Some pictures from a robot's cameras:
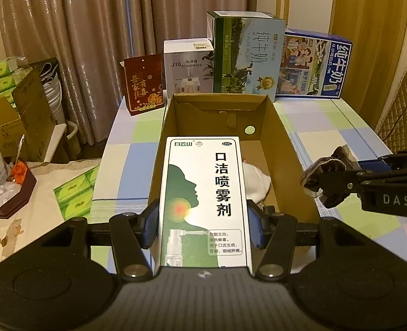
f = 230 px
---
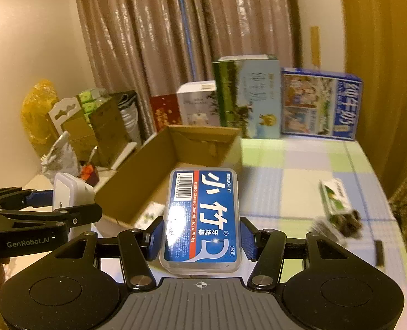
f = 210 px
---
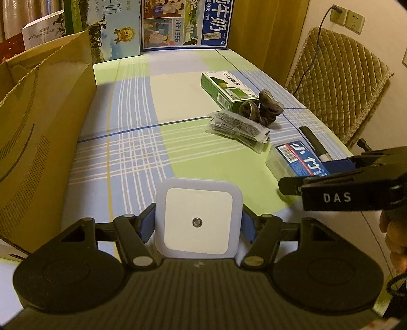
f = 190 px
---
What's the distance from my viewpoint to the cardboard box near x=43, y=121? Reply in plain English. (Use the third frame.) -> I'd say 13.6 cm.
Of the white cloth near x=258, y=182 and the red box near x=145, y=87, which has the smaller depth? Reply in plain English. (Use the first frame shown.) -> The white cloth is closer.
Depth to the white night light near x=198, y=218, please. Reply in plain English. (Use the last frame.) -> Roughly 12.9 cm.
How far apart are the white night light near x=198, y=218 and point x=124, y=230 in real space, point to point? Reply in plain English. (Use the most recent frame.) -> Just about 5.9 cm.
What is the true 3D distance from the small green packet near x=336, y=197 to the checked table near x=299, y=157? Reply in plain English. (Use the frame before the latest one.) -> Approximately 21.2 cm.
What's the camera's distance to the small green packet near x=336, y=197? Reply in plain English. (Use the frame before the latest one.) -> It's 38.9 cm away.
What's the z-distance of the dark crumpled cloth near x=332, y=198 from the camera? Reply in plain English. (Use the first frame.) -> That's 18.4 cm.
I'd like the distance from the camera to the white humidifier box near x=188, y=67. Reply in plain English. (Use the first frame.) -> 58.3 cm or so.
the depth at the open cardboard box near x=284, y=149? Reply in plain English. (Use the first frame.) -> Estimated at 38.7 cm.
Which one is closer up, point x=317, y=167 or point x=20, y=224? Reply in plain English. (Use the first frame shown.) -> Point x=317, y=167 is the nearer one.
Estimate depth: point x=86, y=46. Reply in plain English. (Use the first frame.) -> Maybe 125.7 cm.
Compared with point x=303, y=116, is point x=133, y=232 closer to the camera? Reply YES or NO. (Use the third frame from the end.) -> YES
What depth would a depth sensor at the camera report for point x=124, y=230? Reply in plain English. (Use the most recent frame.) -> It's about 8.2 cm away.
